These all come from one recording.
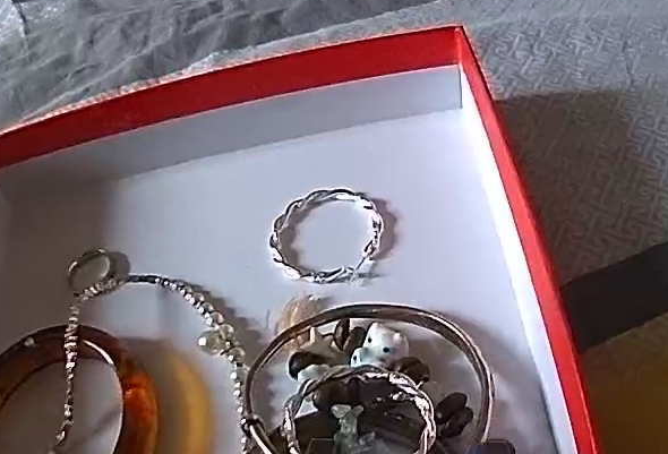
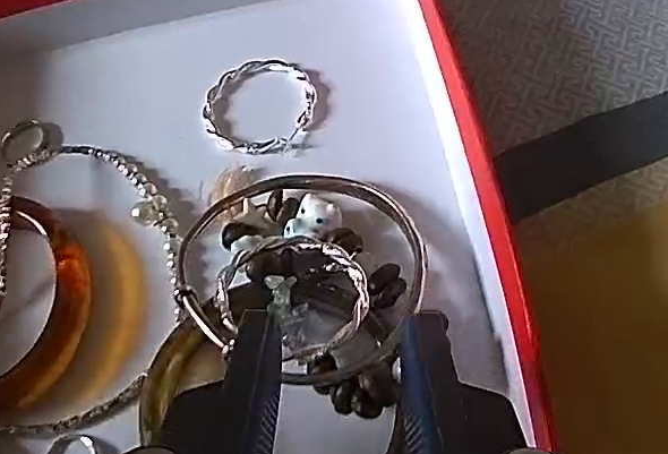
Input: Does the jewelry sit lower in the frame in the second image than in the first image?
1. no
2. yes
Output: 1.
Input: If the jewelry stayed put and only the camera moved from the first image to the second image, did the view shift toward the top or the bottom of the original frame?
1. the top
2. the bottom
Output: 2.
